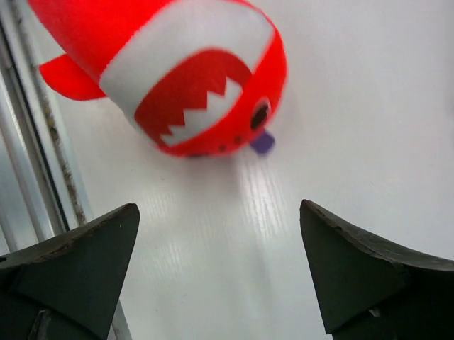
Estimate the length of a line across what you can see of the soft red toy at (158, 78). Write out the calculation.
Physical span ≈ 15.0 cm
Endpoints: (44, 78), (285, 78)
Span in the image = 285 - 44 = 241 px
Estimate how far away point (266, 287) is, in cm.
29.8
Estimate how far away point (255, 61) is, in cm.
15.6
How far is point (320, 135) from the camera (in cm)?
28.8
